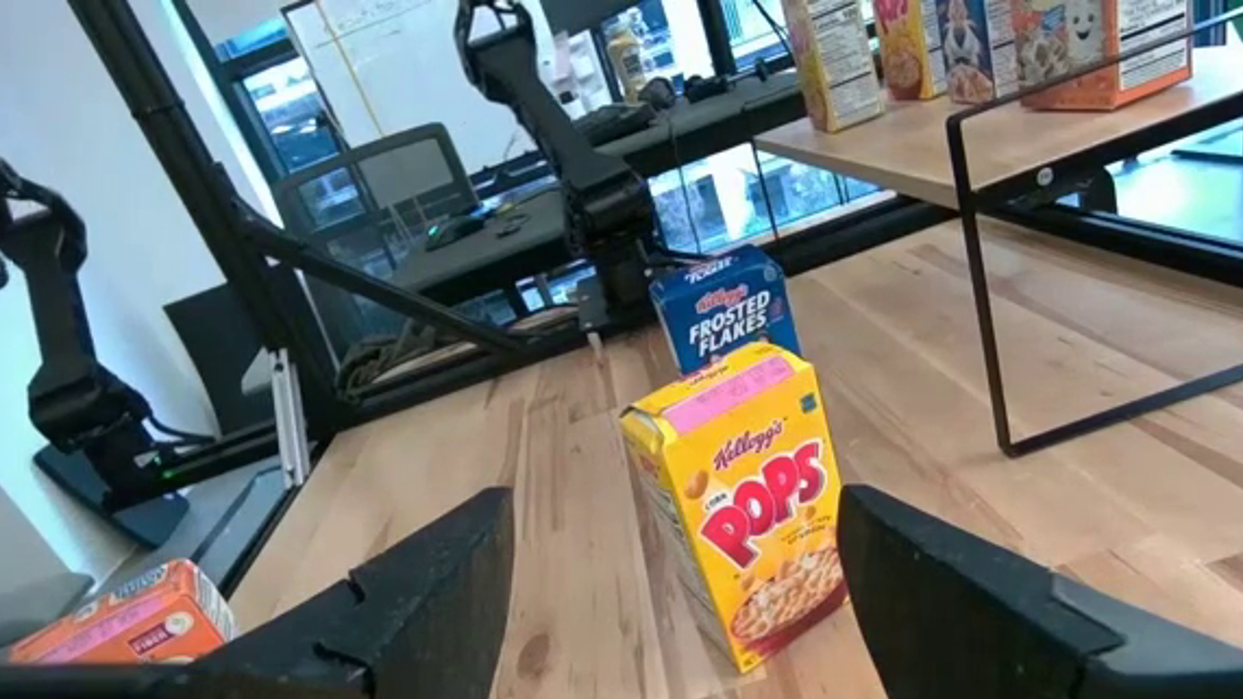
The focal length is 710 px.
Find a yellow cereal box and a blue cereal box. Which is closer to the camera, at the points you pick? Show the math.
Yellow cereal box: at (728, 443), depth ≈ 27.2 cm
Blue cereal box: at (719, 301), depth ≈ 41.7 cm
Comparison: 27.2 < 41.7
Closer: yellow cereal box
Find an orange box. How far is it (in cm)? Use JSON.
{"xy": [157, 621], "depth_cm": 27.8}
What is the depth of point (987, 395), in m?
0.434
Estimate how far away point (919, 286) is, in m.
0.609
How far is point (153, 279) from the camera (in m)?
3.262
